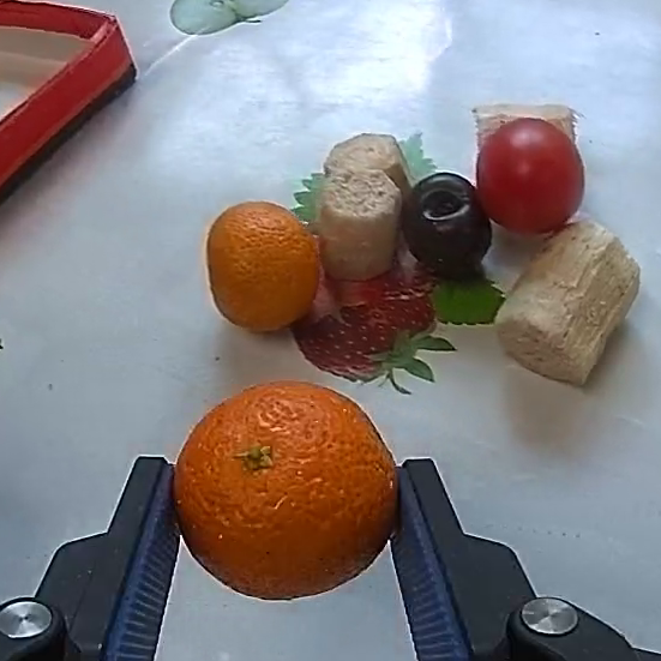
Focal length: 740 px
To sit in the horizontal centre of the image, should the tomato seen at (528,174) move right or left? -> Left.
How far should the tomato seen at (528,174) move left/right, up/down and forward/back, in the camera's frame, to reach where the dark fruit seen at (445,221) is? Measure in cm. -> 1.8 centimetres left / 1.1 centimetres down / 1.6 centimetres forward.
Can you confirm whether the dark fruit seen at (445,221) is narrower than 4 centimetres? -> Yes.
